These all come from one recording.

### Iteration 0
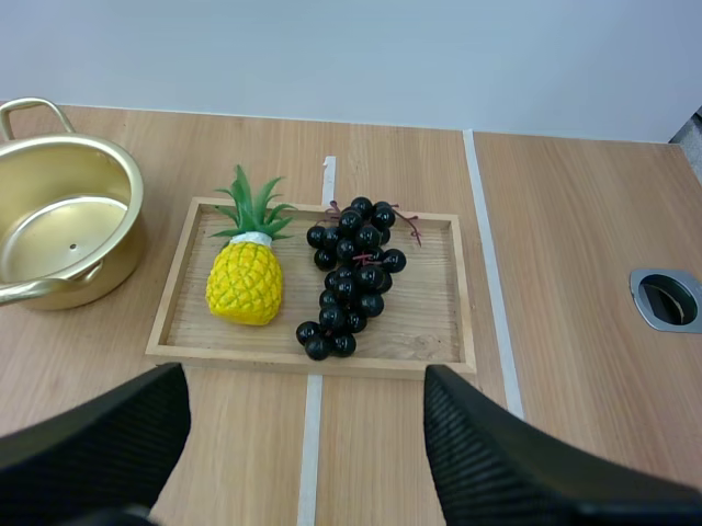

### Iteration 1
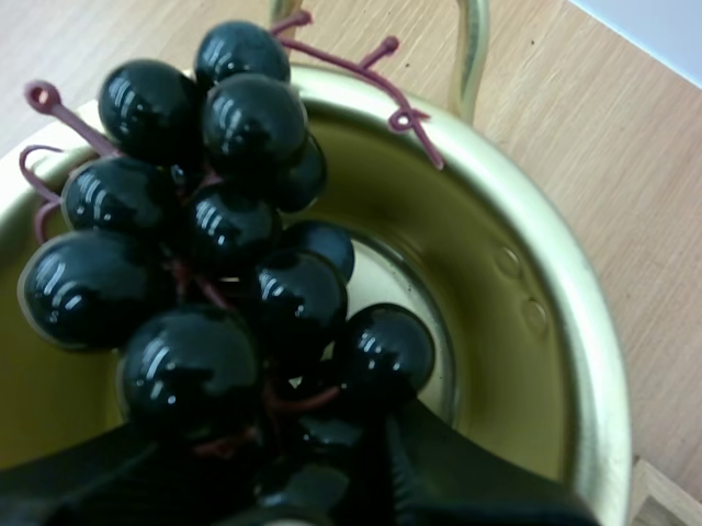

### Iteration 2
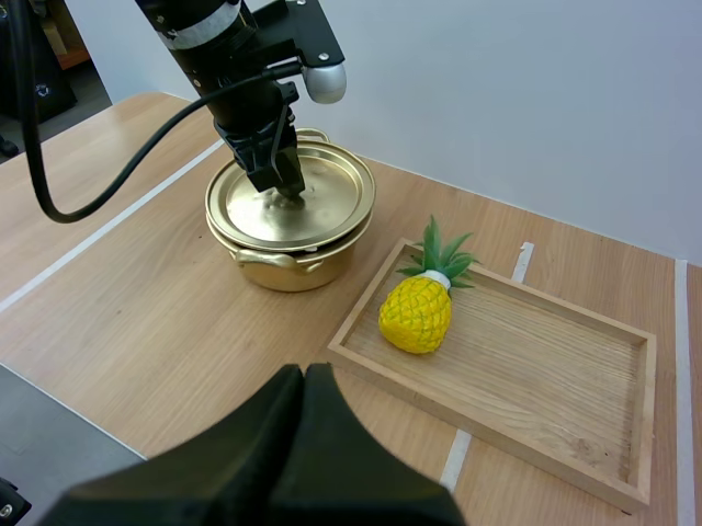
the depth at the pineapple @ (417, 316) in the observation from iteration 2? 35 centimetres
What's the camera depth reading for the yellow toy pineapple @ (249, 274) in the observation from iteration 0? 32 centimetres
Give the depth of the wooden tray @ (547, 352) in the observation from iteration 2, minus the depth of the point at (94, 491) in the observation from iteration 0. 32 centimetres
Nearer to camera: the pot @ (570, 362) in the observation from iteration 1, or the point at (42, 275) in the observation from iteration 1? the point at (42, 275) in the observation from iteration 1
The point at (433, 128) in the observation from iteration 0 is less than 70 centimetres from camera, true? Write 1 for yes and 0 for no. 1
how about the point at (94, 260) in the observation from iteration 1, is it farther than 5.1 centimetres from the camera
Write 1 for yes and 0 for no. 1
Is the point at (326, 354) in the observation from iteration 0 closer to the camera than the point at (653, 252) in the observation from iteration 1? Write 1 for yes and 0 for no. 0
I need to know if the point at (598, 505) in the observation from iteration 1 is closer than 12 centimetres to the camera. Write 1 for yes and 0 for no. 1
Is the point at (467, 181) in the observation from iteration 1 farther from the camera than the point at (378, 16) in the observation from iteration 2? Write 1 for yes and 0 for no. 0
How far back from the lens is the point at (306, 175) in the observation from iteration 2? 45 centimetres
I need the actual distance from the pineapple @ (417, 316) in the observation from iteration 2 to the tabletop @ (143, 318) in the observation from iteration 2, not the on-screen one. 27 centimetres
